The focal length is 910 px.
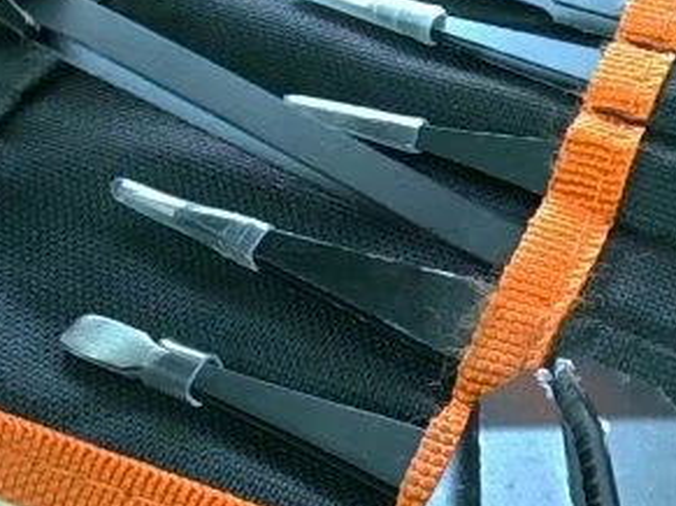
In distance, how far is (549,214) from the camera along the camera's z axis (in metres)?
0.12

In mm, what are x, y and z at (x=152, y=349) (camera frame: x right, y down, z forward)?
(-22, 12, 113)

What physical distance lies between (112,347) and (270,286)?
2.0cm

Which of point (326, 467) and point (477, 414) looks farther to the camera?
point (326, 467)

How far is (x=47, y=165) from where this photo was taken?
13.4cm

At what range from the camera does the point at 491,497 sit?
66mm

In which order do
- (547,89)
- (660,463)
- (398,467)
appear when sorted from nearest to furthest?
(660,463) < (398,467) < (547,89)

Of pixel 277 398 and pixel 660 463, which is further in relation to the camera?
pixel 277 398

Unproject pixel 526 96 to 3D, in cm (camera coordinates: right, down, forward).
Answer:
(2.7, -2.3, 13.1)

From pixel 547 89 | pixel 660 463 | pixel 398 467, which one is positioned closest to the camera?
pixel 660 463

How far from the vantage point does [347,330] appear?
113 mm

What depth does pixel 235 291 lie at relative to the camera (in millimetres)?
119

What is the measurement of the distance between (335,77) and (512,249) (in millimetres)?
41

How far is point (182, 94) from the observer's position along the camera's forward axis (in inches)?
5.17

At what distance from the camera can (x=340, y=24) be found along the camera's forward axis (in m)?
0.14

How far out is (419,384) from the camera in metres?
0.11

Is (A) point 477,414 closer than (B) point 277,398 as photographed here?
Yes

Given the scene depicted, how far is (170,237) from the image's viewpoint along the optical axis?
0.12 m

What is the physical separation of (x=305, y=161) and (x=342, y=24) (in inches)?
1.22

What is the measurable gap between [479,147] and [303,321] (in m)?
0.04

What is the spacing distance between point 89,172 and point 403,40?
0.05 meters

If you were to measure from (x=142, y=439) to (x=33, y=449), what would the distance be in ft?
0.04

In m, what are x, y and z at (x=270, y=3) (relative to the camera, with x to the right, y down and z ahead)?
(-0.010, -0.039, 0.148)
